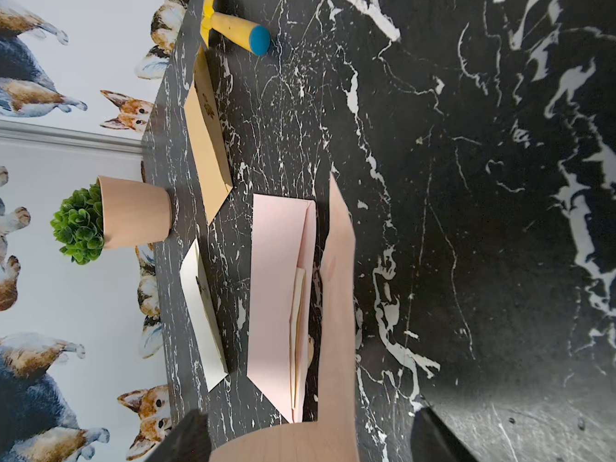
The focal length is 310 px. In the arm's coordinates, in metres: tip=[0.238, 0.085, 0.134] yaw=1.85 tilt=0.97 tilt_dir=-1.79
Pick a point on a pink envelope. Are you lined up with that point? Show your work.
Pink envelope: pixel (285, 224)
Spot straight below the gripper: (487, 338)
Offset right in the image ≈ -0.193 m
Offset up in the image ≈ 0.060 m
Image right, in the arm's axes = (cos(yaw), sin(yaw)) = (cos(1.85), sin(1.85)) = (-0.276, 0.961)
Image up, in the arm's axes = (-sin(yaw), cos(yaw)) = (-0.961, -0.276)
Move = offset right × image right + offset up × image up = -0.193 × (-0.276, 0.961) + 0.060 × (-0.961, -0.276) = (-0.004, -0.202) m
Target = tip + move = (0.238, 0.085) + (-0.004, -0.202) = (0.234, -0.117) m
Length of the move = √((-0.004)² + (-0.202)²) = 0.202 m
Lined up (within 0.02 m)? 0.202 ≥ 0.02, so no
